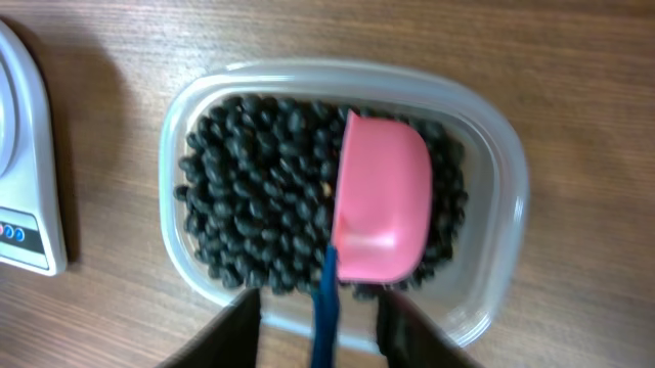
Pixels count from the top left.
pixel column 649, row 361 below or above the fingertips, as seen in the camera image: below
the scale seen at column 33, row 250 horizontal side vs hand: left
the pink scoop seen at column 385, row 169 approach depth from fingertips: 4.8 cm
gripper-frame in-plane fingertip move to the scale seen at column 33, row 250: left by 25.7 cm; down by 10.3 cm
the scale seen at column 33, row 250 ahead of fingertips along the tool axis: 16.4 cm
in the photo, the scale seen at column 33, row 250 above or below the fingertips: above
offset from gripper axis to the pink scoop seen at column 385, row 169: right by 2.3 cm; up by 2.3 cm
